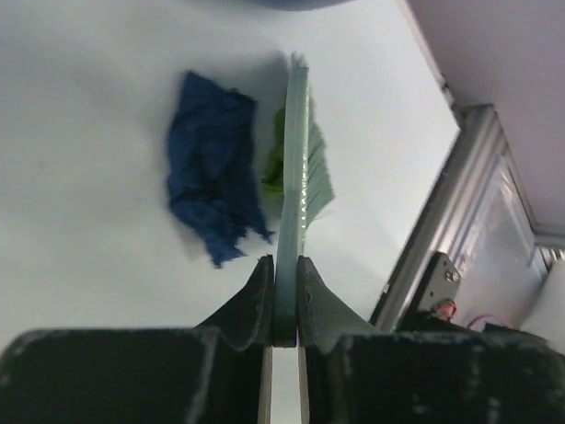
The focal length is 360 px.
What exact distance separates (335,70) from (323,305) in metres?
0.236

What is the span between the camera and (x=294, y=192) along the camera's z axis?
0.162 meters

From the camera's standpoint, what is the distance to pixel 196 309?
23.0 centimetres

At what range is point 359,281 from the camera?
1.085ft

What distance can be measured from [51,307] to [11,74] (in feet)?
0.362

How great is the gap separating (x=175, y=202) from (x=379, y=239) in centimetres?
20.7

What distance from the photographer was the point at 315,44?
268 mm

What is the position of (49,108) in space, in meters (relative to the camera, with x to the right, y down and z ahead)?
(-0.110, -0.049, 0.171)

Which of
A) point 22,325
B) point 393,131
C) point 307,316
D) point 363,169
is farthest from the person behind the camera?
point 393,131

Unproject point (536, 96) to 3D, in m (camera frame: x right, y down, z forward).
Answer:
(0.301, -0.137, 0.416)

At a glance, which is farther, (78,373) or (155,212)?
(155,212)

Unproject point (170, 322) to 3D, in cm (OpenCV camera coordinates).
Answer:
(-6.8, 6.8, 22.0)

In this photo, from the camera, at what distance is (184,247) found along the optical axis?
22.0 cm

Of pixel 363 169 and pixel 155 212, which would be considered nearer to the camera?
pixel 155 212

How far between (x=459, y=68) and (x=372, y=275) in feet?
0.941

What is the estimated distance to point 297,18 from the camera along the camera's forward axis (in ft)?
0.839

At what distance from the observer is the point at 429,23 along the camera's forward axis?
0.403 m

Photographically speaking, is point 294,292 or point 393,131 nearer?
point 294,292

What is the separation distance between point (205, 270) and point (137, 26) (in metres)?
0.145

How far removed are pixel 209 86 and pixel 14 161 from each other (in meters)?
0.106

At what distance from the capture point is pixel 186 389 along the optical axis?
0.120 feet

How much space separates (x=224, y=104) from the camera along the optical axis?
218mm

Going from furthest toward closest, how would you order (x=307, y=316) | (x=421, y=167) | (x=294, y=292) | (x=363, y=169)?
(x=421, y=167), (x=363, y=169), (x=294, y=292), (x=307, y=316)
